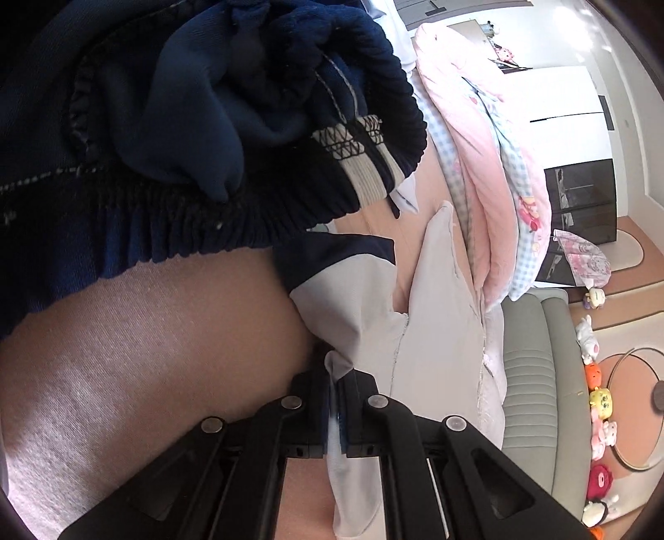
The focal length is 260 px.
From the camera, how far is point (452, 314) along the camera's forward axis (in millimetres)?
331

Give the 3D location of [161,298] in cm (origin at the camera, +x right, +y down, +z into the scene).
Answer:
(-4.7, 0.4, 6.1)

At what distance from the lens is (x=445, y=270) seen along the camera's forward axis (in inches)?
13.53

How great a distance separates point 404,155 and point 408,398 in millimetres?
169

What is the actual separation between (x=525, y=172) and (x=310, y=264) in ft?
2.680

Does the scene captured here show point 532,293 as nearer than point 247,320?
No

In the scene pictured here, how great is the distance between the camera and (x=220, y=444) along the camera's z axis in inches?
2.25

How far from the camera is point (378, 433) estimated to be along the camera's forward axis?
0.069 metres

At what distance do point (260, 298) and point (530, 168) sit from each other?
2.804 feet

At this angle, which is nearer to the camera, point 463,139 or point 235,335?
point 235,335

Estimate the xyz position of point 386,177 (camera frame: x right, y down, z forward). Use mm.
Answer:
(18, -34, 75)

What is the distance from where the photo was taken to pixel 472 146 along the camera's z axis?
55.0 cm

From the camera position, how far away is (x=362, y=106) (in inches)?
2.59

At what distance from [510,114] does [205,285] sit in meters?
0.847

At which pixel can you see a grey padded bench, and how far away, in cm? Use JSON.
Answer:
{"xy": [535, 374], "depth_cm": 89.8}

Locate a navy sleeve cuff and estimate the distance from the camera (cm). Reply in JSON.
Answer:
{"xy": [332, 254], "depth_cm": 10.3}

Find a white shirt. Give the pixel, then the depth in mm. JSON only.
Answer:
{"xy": [440, 328], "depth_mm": 264}

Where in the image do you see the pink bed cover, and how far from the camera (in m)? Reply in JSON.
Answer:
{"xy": [145, 353], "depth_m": 0.054}

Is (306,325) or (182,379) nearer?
(182,379)

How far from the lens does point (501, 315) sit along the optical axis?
47.95 inches

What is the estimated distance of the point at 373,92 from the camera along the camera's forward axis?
69 millimetres
